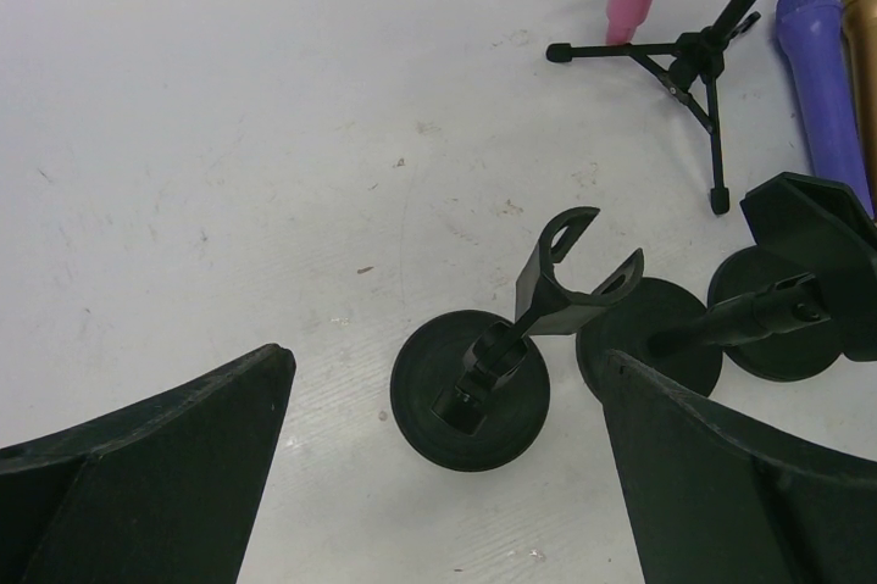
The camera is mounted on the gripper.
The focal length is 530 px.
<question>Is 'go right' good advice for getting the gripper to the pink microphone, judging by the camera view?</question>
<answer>yes</answer>
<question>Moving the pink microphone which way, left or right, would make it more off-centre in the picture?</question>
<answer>right</answer>
